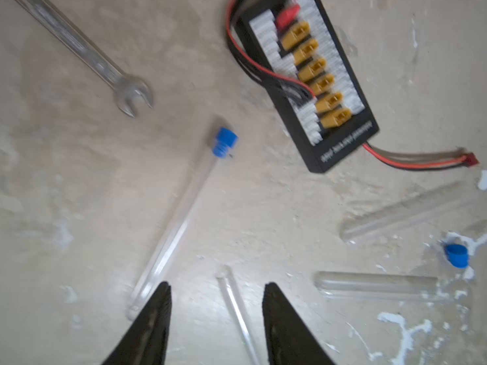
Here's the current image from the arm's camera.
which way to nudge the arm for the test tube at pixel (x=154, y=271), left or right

left

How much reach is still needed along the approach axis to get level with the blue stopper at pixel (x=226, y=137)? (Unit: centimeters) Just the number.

11.3

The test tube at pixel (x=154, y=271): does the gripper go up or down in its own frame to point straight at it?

down

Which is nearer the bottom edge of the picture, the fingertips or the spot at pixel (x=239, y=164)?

The fingertips

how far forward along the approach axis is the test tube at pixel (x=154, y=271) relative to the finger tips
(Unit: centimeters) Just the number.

6.9

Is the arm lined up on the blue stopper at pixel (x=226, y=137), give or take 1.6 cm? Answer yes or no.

No

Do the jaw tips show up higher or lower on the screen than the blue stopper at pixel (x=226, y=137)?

Lower

